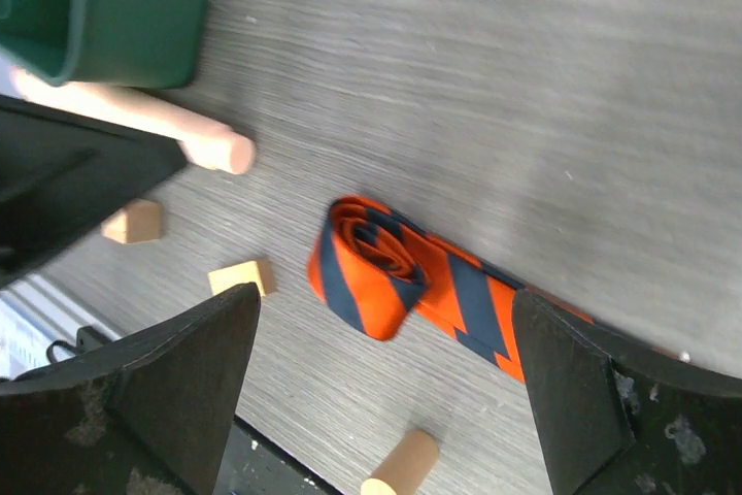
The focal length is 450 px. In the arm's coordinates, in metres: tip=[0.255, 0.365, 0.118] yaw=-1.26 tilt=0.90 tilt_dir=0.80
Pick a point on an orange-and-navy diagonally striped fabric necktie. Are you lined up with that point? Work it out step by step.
Orange-and-navy diagonally striped fabric necktie: pixel (390, 270)
Spot straight below the gripper: (478, 262)
Error right in the picture ≈ -0.038 m
Error up in the picture ≈ -0.005 m
Picture right, in the arm's axes = (cos(yaw), sin(yaw)) = (cos(-1.26), sin(-1.26)) = (0.306, -0.952)
Picture up, in the arm's axes = (-sin(yaw), cos(yaw)) = (0.952, 0.306)
Move = error right × picture right + error up × picture up = -0.038 × (0.306, -0.952) + (-0.005) × (0.952, 0.306) = (-0.016, 0.035) m
Target = tip + move = (0.255, 0.365) + (-0.016, 0.035) = (0.239, 0.400) m
Distance to move = √((-0.016)² + 0.035²) = 0.038 m
Lined up (within 0.02 m)? 0.038 ≥ 0.02, so no
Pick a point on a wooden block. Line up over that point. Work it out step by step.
Wooden block: pixel (253, 270)
Spot straight below the gripper: (478, 262)
Error right in the picture ≈ -0.154 m
Error up in the picture ≈ -0.017 m
Picture right, in the arm's axes = (cos(yaw), sin(yaw)) = (cos(-1.26), sin(-1.26)) = (0.306, -0.952)
Picture up, in the arm's axes = (-sin(yaw), cos(yaw)) = (0.952, 0.306)
Move = error right × picture right + error up × picture up = -0.154 × (0.306, -0.952) + (-0.017) × (0.952, 0.306) = (-0.063, 0.141) m
Target = tip + move = (0.255, 0.365) + (-0.063, 0.141) = (0.192, 0.506) m
Distance to move = √((-0.063)² + 0.141²) = 0.154 m
Already lined up (within 0.02 m)? 0.154 ≥ 0.02, so no
